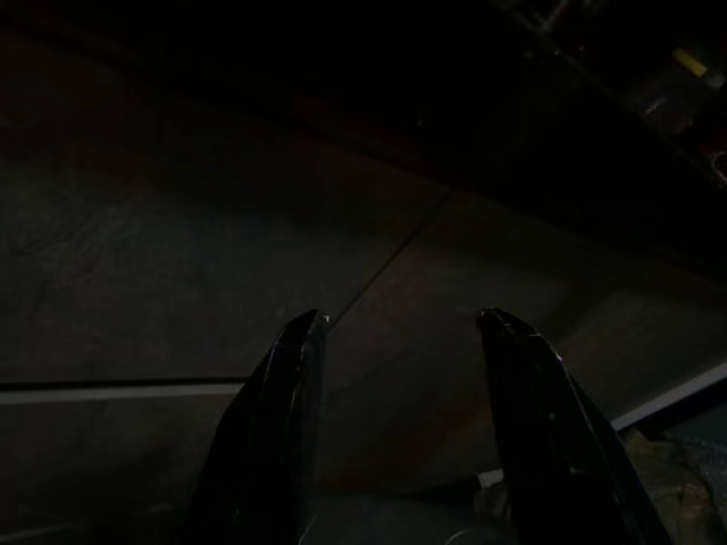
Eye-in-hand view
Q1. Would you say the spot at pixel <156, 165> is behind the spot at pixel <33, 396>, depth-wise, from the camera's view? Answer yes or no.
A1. no

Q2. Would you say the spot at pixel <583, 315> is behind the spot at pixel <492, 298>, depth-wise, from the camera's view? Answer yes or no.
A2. yes

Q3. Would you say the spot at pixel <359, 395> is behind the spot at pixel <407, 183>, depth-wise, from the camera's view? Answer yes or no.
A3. yes

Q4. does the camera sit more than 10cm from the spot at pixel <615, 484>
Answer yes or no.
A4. no

